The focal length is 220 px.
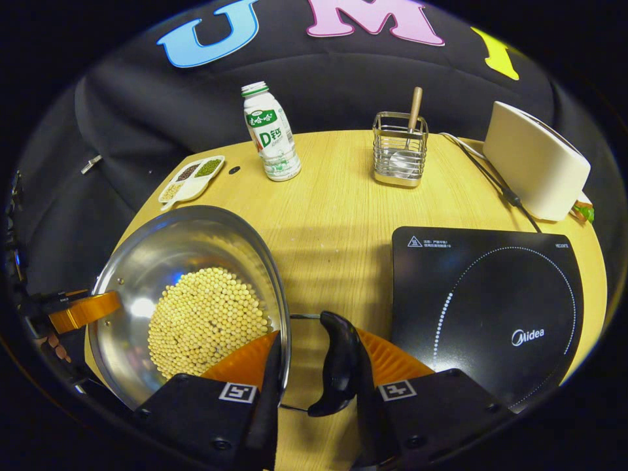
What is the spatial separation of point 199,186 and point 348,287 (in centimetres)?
38.0

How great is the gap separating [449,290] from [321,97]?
581 mm

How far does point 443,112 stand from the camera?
42.2cm

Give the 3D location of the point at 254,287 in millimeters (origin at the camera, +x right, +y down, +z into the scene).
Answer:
(-57, 57, 192)

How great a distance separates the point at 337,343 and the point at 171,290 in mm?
218

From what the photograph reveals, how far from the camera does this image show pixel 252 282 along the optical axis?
0.635 ft

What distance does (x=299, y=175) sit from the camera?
366 mm

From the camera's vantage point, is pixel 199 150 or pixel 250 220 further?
pixel 199 150

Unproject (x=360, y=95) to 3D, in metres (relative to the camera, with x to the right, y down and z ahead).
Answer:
(0.123, -0.427, 0.437)

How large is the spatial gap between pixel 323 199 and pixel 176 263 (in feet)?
0.751

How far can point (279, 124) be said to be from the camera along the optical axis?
271 millimetres

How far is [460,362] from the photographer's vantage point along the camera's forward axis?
0.099 m

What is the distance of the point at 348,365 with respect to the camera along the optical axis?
90mm

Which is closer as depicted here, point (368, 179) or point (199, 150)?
point (368, 179)

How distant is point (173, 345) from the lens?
0.533 ft

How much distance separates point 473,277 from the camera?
0.456ft

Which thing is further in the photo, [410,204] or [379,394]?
[410,204]

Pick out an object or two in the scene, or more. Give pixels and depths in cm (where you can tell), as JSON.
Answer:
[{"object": "wooden table", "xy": [339, 216], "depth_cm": 28.5}, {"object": "black induction cooktop", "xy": [483, 314]}, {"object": "drink bottle", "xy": [271, 134], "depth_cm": 27.7}, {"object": "pot", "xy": [169, 248], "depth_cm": 20.4}, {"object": "white appliance", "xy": [532, 163]}, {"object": "wire utensil holder", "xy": [398, 154]}]
